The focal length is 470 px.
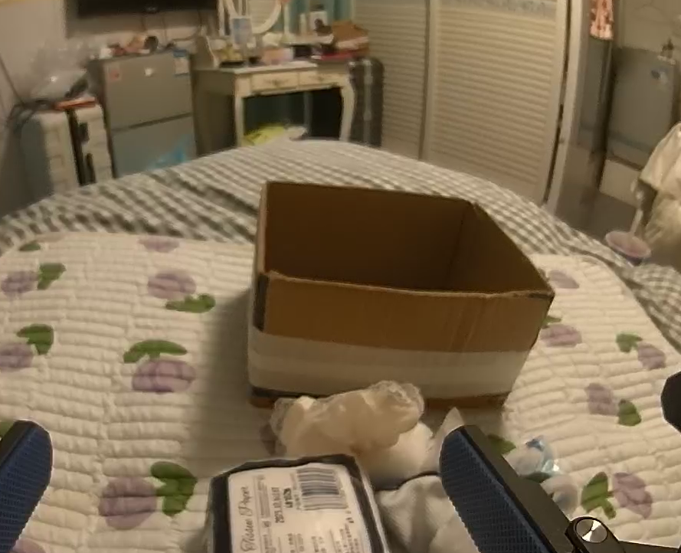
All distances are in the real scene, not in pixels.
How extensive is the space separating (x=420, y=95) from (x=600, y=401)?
2513 millimetres

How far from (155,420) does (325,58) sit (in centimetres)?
228.9

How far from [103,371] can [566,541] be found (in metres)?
0.35

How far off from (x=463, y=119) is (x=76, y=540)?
260.3 centimetres

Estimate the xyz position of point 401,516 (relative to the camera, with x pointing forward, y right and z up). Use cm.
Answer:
(24.7, 4.1, -13.6)

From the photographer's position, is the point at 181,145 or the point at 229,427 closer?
the point at 229,427

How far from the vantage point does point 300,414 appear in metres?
0.26

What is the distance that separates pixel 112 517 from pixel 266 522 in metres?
0.12

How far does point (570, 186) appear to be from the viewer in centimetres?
234.6

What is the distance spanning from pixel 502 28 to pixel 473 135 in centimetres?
62.0

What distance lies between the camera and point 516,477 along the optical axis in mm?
88

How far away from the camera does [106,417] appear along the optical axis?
30.1 cm

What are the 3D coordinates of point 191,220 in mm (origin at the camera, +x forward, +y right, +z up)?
(546, -177, 69)

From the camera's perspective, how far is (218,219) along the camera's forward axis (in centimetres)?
56.1

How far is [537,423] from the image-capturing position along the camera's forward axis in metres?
0.34

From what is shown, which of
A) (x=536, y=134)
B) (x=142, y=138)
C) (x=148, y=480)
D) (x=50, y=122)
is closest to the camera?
(x=148, y=480)

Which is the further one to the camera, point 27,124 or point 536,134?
point 536,134

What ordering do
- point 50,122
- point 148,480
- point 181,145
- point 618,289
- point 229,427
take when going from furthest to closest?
1. point 181,145
2. point 50,122
3. point 618,289
4. point 229,427
5. point 148,480

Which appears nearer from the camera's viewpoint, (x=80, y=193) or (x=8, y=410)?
(x=8, y=410)

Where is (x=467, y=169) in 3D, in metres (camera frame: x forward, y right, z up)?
(2.561, 0.731, 0.593)

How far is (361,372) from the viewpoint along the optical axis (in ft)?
1.03

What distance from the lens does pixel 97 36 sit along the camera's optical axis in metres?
1.73

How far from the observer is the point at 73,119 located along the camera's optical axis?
4.861ft
